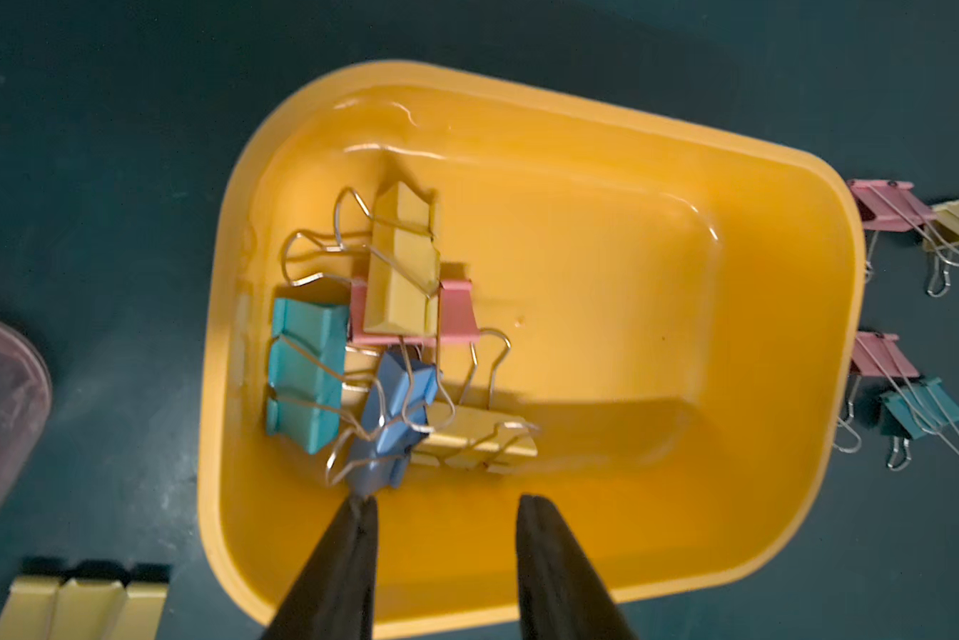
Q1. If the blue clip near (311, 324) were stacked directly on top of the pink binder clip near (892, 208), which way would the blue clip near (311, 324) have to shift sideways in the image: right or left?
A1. right

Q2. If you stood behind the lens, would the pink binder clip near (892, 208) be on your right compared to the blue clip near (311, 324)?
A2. yes

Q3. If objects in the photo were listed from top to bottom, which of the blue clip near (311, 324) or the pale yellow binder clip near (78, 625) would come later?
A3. the pale yellow binder clip

